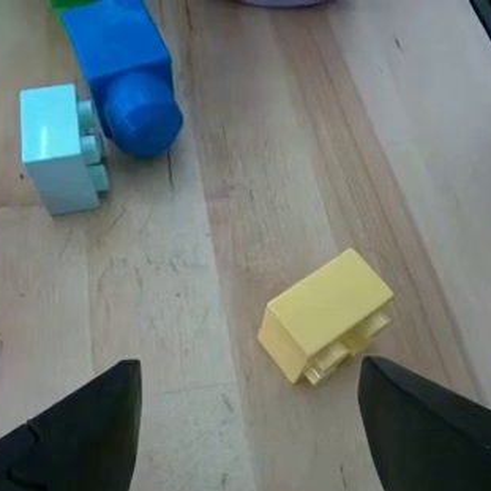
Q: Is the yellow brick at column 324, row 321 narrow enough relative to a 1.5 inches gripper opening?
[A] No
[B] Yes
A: B
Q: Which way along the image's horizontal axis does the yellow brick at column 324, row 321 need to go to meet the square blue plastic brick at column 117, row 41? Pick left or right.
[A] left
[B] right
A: A
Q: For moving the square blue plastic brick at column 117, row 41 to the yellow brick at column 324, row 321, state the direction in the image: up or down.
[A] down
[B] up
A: A
